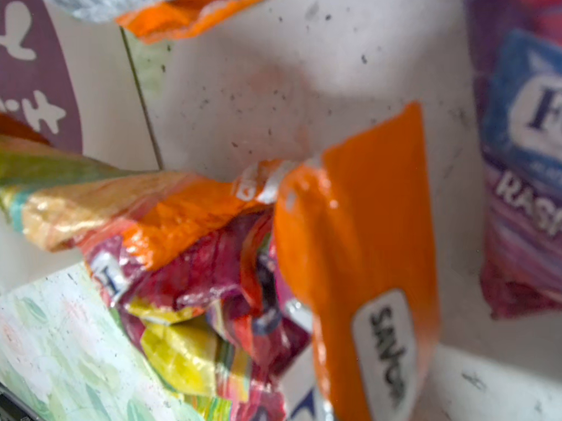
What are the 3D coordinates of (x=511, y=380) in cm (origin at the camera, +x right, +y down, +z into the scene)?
(6.1, 4.2, 9.0)

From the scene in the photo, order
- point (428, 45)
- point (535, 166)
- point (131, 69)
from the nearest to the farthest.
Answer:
point (535, 166)
point (428, 45)
point (131, 69)

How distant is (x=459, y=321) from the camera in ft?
0.309

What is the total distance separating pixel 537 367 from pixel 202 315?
86 mm

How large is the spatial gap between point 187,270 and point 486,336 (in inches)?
3.08

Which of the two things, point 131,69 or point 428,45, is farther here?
point 131,69

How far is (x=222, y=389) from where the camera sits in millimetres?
101

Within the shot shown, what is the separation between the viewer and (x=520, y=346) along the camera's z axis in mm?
85

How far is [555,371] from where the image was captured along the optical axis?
3.22 inches

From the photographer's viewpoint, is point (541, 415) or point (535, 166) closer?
point (535, 166)

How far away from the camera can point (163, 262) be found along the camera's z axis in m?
0.096

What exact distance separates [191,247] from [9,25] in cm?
8.5

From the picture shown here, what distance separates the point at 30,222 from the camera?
98mm

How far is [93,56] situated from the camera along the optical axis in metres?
0.137

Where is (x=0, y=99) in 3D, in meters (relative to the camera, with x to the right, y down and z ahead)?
(-0.079, -0.030, 0.122)

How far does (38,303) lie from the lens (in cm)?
31.5

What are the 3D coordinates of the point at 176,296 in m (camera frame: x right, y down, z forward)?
(-0.024, 0.019, 0.096)

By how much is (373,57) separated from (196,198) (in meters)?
0.055

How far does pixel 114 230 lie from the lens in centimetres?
9.3

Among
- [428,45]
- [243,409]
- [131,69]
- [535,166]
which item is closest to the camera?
[535,166]

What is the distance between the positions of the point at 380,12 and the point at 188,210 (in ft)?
0.210

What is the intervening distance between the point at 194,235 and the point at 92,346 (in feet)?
0.720
